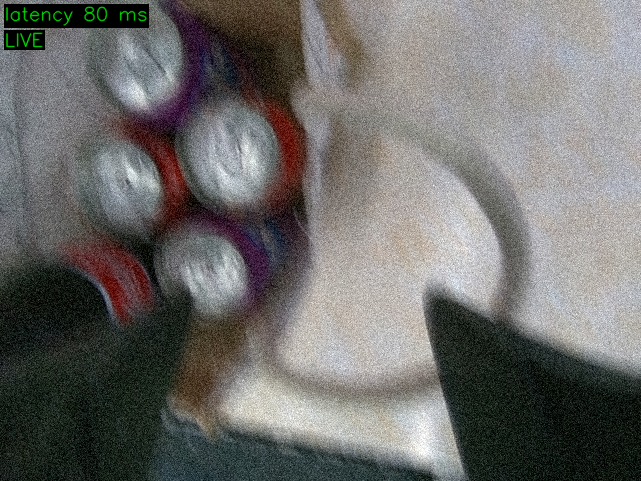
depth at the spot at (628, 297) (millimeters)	298
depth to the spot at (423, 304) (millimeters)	323
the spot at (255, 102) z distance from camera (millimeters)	194
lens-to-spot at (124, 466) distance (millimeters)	98
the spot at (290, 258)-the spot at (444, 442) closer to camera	spot at (290, 258)
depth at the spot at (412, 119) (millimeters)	110
